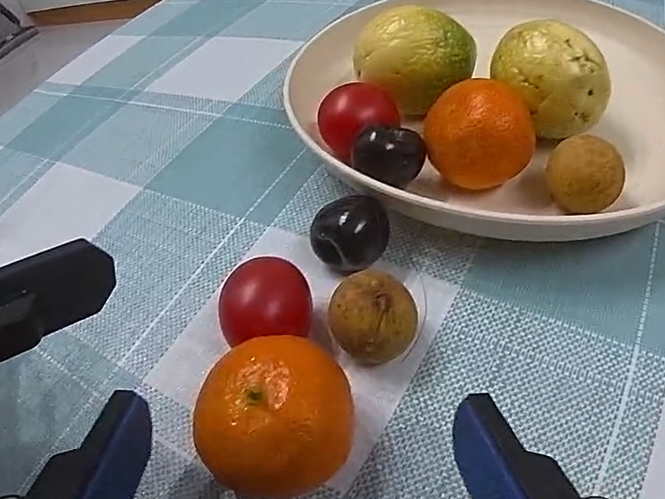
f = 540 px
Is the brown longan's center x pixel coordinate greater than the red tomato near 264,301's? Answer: Yes.
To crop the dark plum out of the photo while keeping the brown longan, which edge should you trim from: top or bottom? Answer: Top.
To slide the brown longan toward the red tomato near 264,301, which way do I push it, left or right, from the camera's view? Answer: Left.
